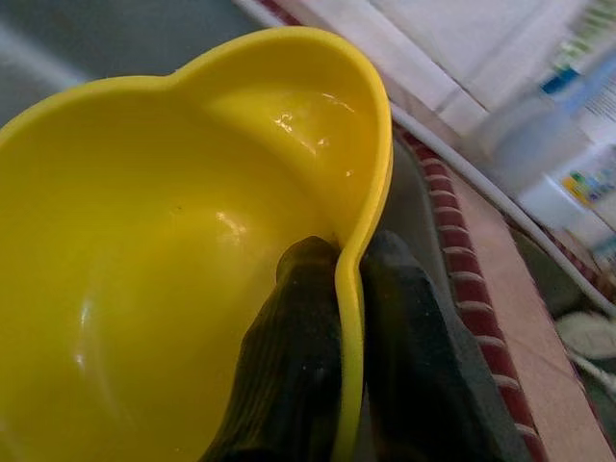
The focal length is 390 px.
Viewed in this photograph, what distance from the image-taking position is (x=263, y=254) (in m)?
0.116

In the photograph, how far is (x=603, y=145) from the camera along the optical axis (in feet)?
1.060

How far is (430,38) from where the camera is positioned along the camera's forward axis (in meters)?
0.358

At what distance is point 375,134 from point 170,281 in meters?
0.077

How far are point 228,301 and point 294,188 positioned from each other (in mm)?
40

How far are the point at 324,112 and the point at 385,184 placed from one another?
2.5 cm

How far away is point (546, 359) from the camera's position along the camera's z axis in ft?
0.694

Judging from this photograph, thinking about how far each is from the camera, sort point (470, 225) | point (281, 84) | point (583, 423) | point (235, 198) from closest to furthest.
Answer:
point (281, 84)
point (235, 198)
point (583, 423)
point (470, 225)

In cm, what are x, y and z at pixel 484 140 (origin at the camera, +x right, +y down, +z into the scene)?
(14.2, -6.9, 30.4)

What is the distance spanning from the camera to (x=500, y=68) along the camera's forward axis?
36.9cm

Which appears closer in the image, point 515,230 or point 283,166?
point 283,166

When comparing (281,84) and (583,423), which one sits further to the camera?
(583,423)

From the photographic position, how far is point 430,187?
0.275 m

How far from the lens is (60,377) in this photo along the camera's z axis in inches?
4.26

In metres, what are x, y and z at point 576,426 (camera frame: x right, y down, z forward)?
(0.129, 0.095, 0.183)

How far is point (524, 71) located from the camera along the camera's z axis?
369 mm

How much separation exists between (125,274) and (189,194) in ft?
0.102

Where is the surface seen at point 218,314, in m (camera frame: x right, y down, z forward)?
(-0.026, 0.026, 0.114)

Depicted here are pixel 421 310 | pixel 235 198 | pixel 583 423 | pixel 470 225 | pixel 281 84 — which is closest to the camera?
pixel 421 310

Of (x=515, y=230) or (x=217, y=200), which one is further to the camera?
(x=515, y=230)

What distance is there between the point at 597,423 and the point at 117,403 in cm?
23.1

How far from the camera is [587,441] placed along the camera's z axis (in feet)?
0.593

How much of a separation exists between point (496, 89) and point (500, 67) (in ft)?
0.069
